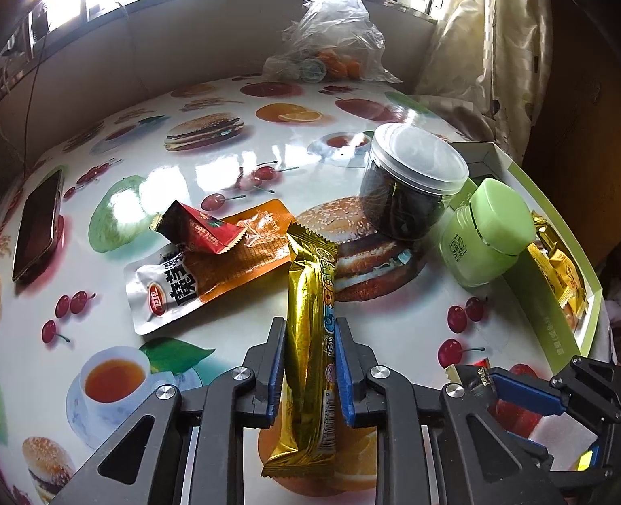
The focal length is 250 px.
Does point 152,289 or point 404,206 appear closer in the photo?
point 152,289

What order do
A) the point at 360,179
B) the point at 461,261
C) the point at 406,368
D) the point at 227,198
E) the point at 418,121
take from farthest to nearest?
the point at 418,121, the point at 360,179, the point at 227,198, the point at 461,261, the point at 406,368

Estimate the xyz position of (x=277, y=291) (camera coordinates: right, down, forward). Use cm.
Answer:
(-1.9, 2.2, 14.2)

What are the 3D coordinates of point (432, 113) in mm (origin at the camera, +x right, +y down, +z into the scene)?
(213, -244, 348)

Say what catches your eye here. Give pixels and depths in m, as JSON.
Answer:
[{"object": "gold bar", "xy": [309, 335], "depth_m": 0.105}]

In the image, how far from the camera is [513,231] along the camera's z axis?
4.31 inches

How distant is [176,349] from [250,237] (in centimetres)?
8.2

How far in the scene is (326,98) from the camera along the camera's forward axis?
1.050 ft

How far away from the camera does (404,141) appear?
0.145 meters

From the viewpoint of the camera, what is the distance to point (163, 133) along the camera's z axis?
241mm

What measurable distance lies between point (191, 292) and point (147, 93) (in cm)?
45.7

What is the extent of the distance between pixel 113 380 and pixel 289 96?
1.262ft

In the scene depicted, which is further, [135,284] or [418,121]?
[418,121]

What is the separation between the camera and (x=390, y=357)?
126mm

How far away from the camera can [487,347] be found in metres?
0.131

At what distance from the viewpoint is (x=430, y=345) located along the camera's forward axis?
13.1 cm

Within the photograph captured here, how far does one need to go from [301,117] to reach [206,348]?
269mm

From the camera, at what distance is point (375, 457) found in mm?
93
